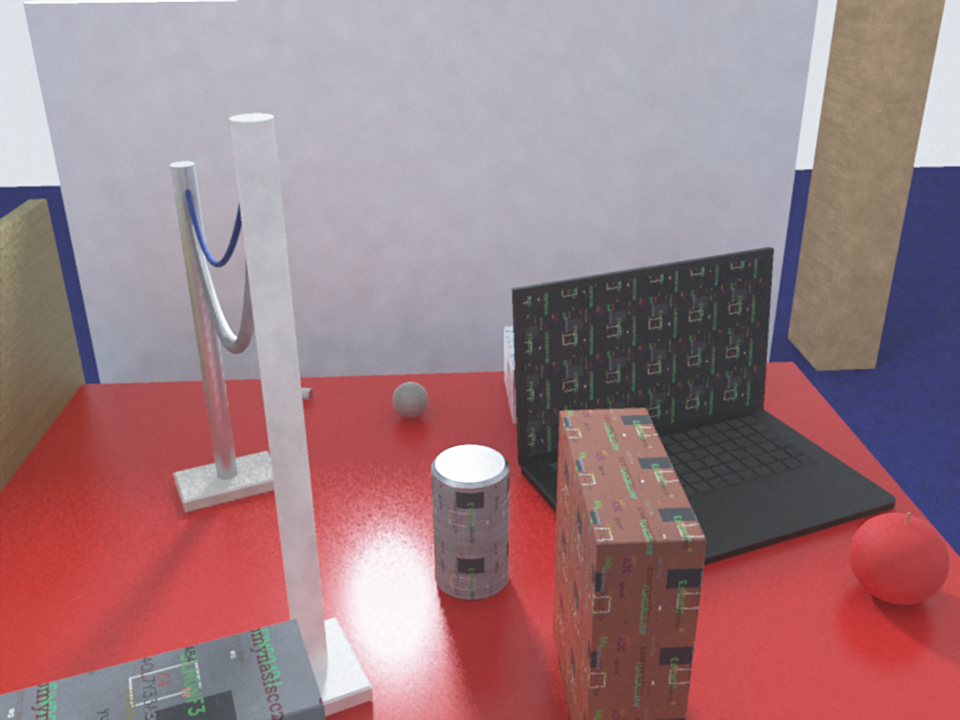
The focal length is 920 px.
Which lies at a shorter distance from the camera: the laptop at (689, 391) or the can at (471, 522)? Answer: can
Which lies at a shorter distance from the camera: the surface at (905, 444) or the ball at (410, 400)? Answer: ball at (410, 400)
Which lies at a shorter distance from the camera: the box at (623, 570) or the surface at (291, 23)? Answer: box at (623, 570)
